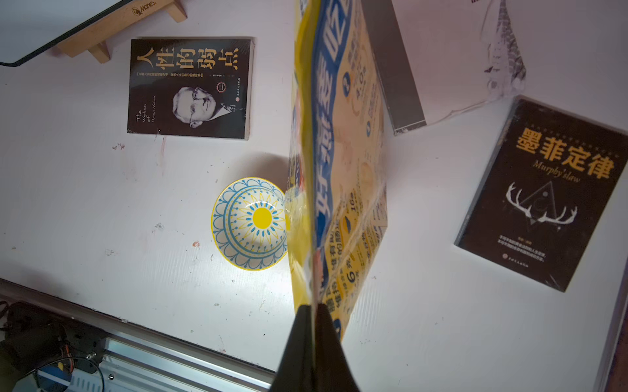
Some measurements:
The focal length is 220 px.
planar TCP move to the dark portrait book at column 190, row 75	Left: 7.7 inches, up: 3.4 inches.
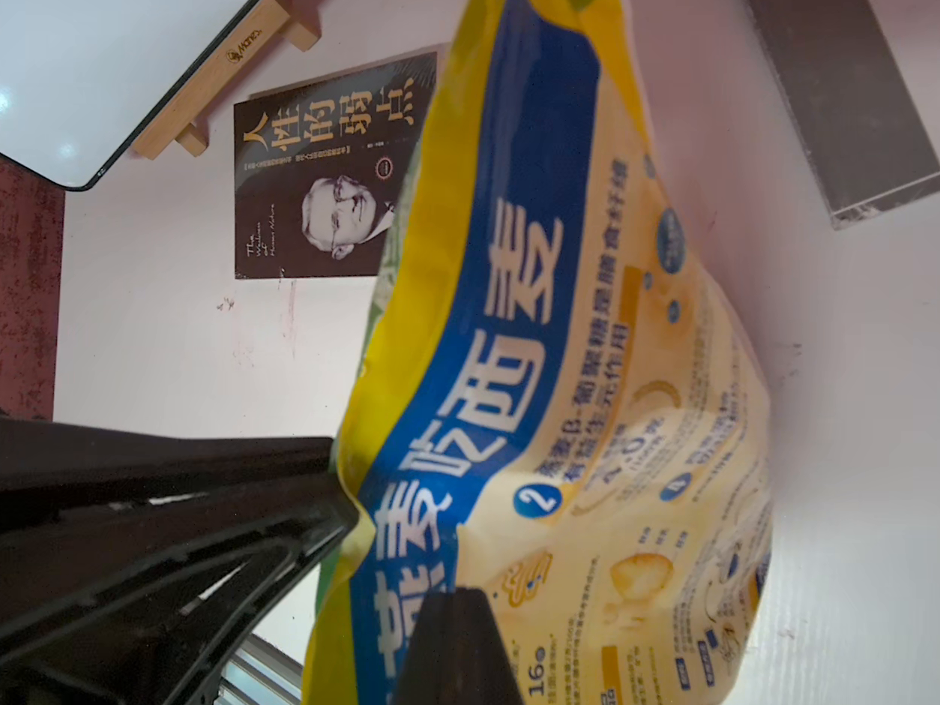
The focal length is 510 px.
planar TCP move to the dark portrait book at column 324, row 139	Left: 4.0 inches, up: 1.4 inches.
